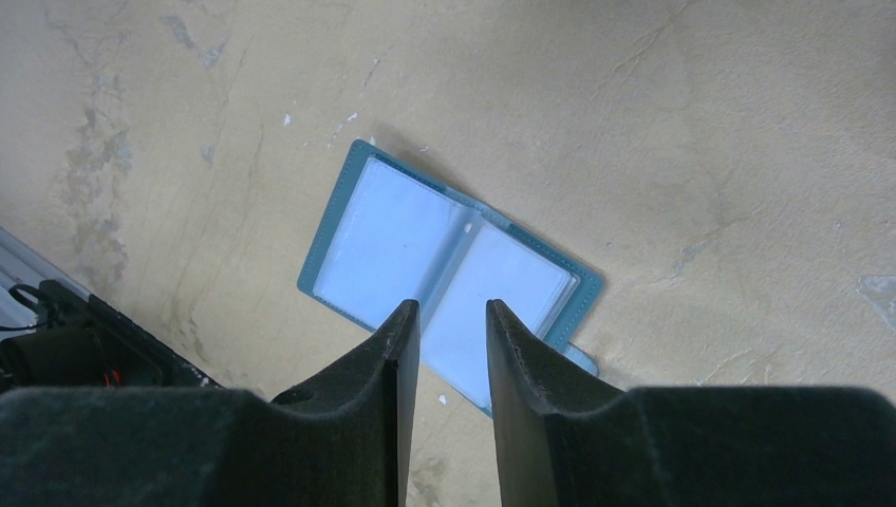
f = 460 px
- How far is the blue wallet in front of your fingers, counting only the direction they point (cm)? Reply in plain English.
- The approach-axis offset between the TCP and the blue wallet is 8.9 centimetres.
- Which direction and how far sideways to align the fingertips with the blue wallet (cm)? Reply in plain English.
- The lateral offset of the blue wallet from the gripper fingertips is 2.3 centimetres to the left.
